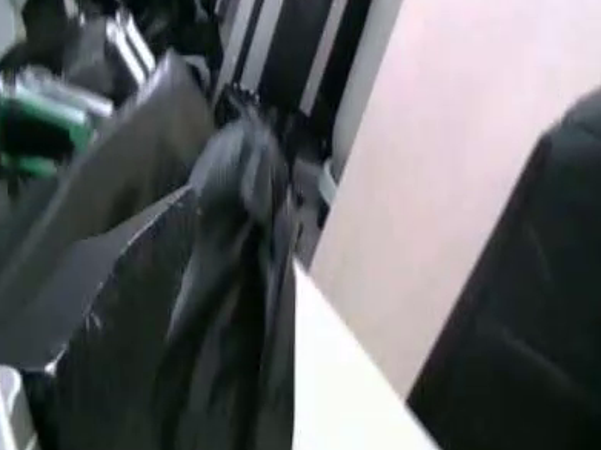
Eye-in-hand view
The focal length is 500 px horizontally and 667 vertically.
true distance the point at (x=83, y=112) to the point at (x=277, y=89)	1000 millimetres.
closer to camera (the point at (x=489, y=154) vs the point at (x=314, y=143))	The point at (x=489, y=154).
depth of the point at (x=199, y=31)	1142 millimetres.
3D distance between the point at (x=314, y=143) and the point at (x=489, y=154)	808 millimetres.
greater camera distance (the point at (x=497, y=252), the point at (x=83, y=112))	The point at (x=497, y=252).
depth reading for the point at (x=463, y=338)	381 millimetres.
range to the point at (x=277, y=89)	1245 millimetres.
